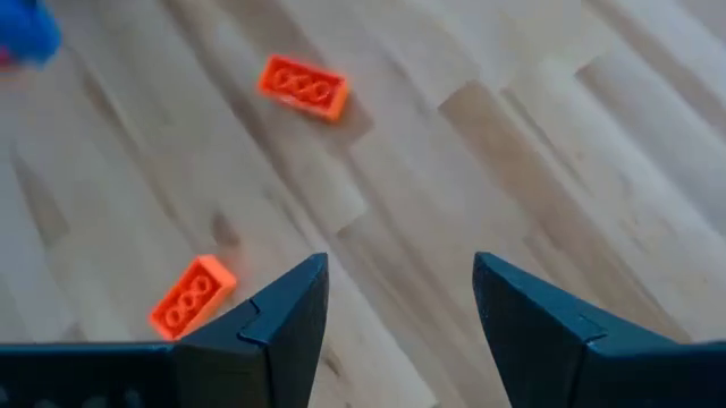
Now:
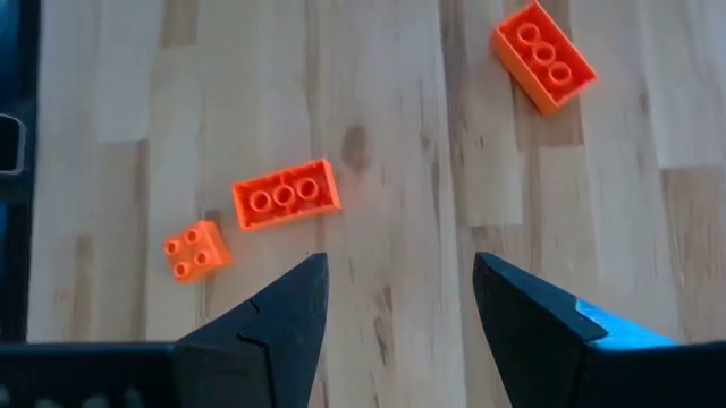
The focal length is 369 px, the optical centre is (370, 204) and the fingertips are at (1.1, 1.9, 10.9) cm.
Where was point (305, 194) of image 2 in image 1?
[203, 289]
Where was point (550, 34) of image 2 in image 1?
[297, 69]
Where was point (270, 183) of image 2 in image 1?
[173, 298]
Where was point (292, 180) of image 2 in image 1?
[188, 285]
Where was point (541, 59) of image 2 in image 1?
[303, 88]
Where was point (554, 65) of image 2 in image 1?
[313, 86]
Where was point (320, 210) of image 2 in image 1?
[217, 294]
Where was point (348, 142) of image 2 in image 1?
[216, 229]
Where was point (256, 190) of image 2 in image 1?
[167, 310]
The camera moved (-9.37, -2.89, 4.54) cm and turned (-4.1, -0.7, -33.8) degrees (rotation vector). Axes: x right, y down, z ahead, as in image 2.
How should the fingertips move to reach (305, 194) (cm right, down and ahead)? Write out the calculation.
Same point in image 1: (203, 289)
Lens distortion: small
With the camera's turn undone = (203, 289) rotated by (4.1, 0.7, 33.8) degrees = (198, 158)
Disparity in x = 198 − 305 = -107 px
Pixels from centre = 198 − 370 = -172 px
Depth = (focal length × move right − pixels from centre × move ahead) ÷ disparity = (369 × (-9.37) − (-172) × 4.54) ÷ (-107) = (-3457.53 − (-780.88)) ÷ (-107) = -2676.65 ÷ (-107) = 25.0 cm
Right of the camera = (x − centre x) × depth ÷ focal length = (305 − 370) × 25.0 ÷ 369 = -4.4 cm
Down from the camera = (y − centre y) × depth ÷ focal length = (194 − 204) × 25.0 ÷ 369 = -0.7 cm
Offset = (right, down, depth) − fingertips = (-4.4, -0.7, 25.0) − (1.1, 1.9, 10.9) = (-5.5, -2.6, 14.1) cm
If I closed now, would that point be between the fingertips? no
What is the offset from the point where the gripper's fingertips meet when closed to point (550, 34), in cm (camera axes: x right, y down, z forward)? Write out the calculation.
Same point in image 1: (297, 69)
Lens distortion: small
With the camera's turn undone = (297, 69) rotated by (4.1, 0.7, 33.8) degrees = (397, 22)
Disparity in x = 397 − 550 = -153 px
Pixels from centre = 397 − 370 = 27 px
Depth = (focal length × move right − pixels from centre × move ahead) ÷ disparity = (369 × (-9.37) − 27 × 4.54) ÷ (-153) = (-3457.53 − 122.58) ÷ (-153) = -3580.11 ÷ (-153) = 23.4 cm
Right of the camera ≈ 11.6 cm
Down from the camera ≈ -10.9 cm
Offset = (right, down, depth) − fingertips = (11.6, -10.9, 23.4) − (1.1, 1.9, 10.9) = (10.5, -12.8, 12.5) cm
If I closed now, would that point be between the fingertips? no
